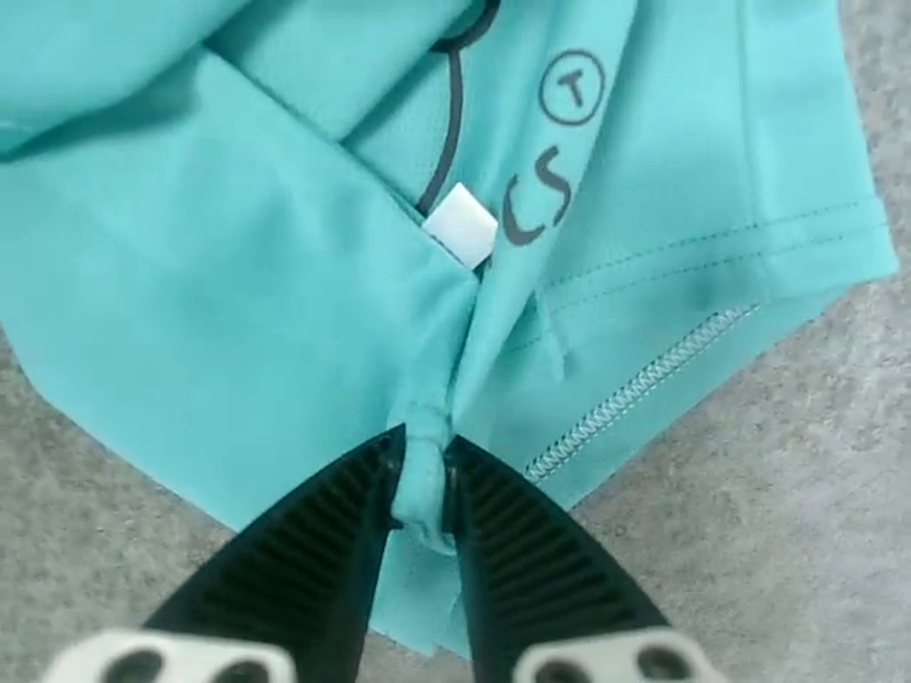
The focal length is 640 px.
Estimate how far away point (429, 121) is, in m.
0.128
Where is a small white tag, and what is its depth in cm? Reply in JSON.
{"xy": [461, 225], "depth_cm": 13.0}
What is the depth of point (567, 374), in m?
0.145
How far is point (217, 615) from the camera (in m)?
0.080
